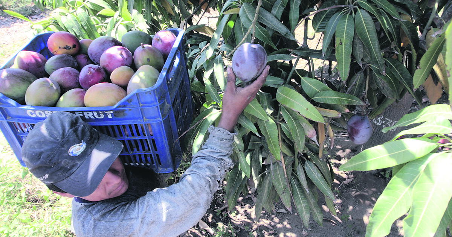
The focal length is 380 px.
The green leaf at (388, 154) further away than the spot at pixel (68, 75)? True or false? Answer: false
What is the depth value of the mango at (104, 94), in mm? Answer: 988
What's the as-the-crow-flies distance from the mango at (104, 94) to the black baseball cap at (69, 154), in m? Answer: 0.178
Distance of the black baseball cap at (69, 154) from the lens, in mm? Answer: 903
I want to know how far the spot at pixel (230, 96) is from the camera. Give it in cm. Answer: 94.3
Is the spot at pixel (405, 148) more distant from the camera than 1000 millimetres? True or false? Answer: false
